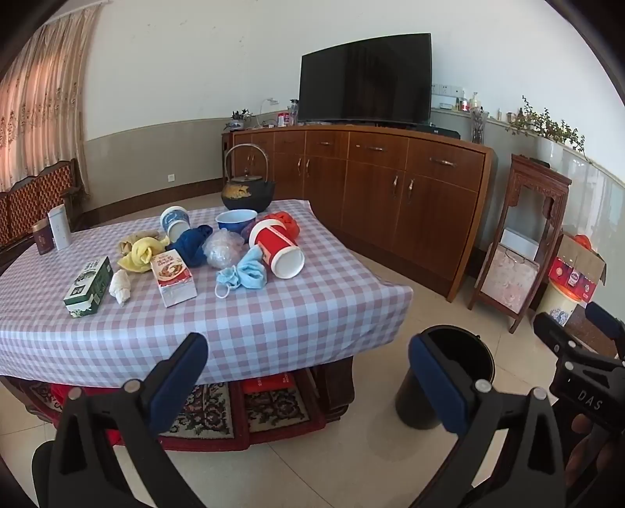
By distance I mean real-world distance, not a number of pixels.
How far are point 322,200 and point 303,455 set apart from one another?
1420 millimetres

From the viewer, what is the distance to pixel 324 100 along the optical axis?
5.029ft

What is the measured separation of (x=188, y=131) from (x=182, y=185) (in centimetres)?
66.1

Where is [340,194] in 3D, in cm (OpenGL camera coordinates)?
(21.2, 44.3, -140.3)

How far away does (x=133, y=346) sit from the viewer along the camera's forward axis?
0.795ft

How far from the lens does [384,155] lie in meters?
1.090

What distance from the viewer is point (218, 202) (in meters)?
2.424

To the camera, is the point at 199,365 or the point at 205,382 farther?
the point at 205,382

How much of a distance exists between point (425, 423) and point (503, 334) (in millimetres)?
713

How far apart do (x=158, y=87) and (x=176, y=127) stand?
59.1cm

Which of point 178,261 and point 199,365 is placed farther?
point 178,261

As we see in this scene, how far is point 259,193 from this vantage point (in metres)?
0.586

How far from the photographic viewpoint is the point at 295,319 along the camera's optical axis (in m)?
0.304

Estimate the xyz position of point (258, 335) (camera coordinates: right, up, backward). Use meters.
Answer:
(-0.060, -0.089, -0.293)

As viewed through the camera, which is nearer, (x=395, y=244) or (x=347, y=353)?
(x=347, y=353)

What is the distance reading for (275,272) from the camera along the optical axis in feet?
1.114

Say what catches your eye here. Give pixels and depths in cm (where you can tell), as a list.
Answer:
- black bucket [470,355]: 52.4 cm
- clear plastic wad [222,248]
- blue face mask [231,278]: 31.6 cm
- black iron kettle [247,194]: 57.4 cm
- white tissue wad [121,287]: 27.7 cm
- blue bowl [236,219]

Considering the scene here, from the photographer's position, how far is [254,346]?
296mm
